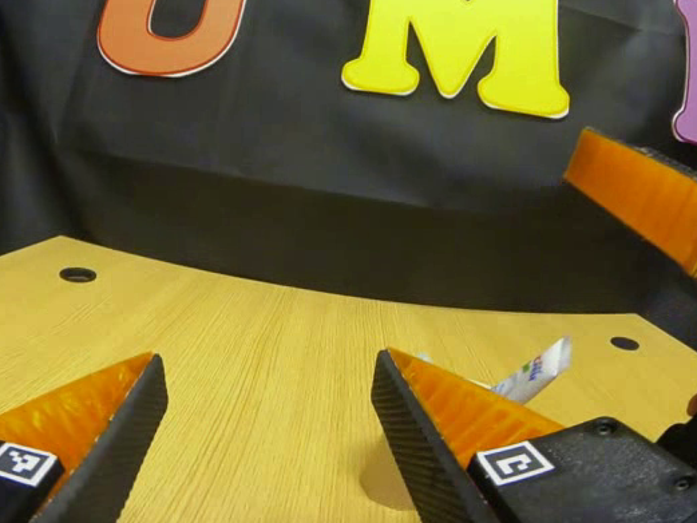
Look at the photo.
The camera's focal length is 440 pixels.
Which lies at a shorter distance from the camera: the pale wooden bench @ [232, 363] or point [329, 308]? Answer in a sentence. Of the pale wooden bench @ [232, 363] and point [329, 308], the shallower in depth is the pale wooden bench @ [232, 363].
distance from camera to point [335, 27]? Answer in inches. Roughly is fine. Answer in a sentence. Along the camera's viewing axis, point [335, 27] is 21 in out.
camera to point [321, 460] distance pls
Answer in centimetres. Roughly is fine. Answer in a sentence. The z-distance from the camera to point [321, 460] is 30 cm.
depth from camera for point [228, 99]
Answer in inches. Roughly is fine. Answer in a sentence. Point [228, 99] lies at roughly 22 in from the camera.
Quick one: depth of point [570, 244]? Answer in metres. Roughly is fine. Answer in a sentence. In this image, the depth of point [570, 244] is roughly 0.65 m.
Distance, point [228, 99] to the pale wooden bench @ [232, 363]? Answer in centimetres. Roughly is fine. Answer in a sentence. The actual distance between point [228, 99] and the pale wooden bench @ [232, 363] is close to 42 cm.
